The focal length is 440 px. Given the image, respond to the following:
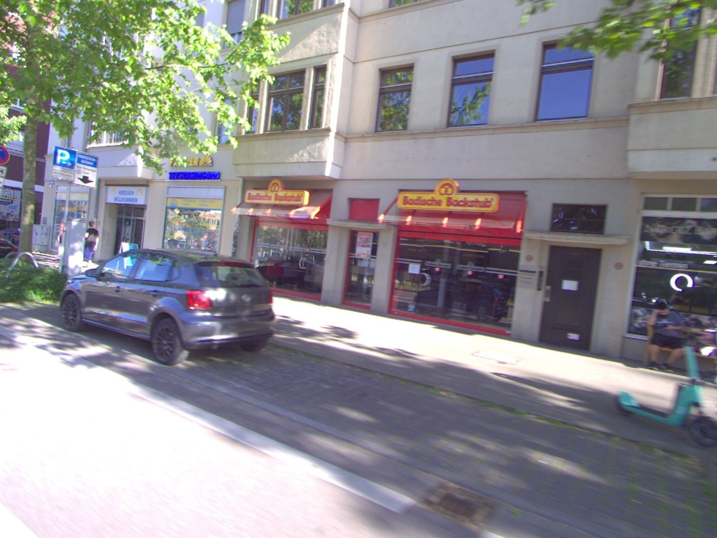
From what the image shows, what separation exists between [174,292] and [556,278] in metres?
8.15

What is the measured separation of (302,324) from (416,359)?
3.24 meters

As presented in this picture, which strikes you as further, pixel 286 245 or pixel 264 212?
pixel 286 245

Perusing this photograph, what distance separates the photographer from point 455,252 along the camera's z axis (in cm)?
1885

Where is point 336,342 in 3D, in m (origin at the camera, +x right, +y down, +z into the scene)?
(-0.40, 1.32, 8.22)

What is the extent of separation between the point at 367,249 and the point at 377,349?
17.8 feet

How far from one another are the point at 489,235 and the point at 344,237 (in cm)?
440

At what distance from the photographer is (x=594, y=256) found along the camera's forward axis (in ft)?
31.7

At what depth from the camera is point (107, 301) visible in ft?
21.4

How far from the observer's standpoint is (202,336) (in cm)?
561

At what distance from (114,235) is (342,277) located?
13.8 m

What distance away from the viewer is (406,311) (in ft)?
46.4

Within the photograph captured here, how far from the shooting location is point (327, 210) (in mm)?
13821

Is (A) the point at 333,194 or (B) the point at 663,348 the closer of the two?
(B) the point at 663,348

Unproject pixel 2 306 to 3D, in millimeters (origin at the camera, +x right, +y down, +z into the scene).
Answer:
(-6849, 711, 8803)

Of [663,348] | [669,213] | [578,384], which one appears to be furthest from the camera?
[669,213]

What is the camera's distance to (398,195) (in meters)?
12.2

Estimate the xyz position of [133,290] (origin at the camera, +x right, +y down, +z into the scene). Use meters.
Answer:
(-3.10, 0.28, 6.24)

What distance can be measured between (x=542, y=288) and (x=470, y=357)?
3.21 metres

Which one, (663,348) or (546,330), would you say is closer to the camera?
(663,348)

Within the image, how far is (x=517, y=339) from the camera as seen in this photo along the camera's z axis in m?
10.2

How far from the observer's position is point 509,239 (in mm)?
10568

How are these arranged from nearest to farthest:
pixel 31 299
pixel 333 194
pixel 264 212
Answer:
pixel 31 299, pixel 333 194, pixel 264 212
